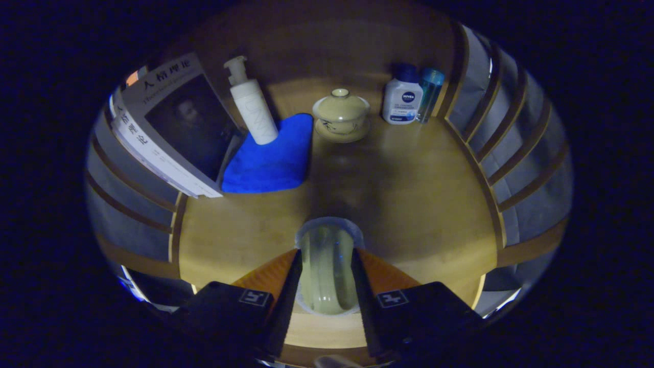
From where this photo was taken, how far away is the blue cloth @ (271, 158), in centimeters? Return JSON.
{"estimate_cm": 21.4}

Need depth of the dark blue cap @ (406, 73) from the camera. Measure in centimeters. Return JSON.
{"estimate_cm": 16.1}

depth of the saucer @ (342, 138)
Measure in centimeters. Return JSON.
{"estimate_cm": 23.2}

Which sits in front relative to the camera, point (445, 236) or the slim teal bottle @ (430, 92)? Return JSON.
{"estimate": "point (445, 236)"}

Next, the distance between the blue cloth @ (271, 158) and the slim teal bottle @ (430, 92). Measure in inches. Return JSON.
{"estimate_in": 11.1}

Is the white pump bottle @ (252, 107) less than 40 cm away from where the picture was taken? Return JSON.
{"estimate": true}

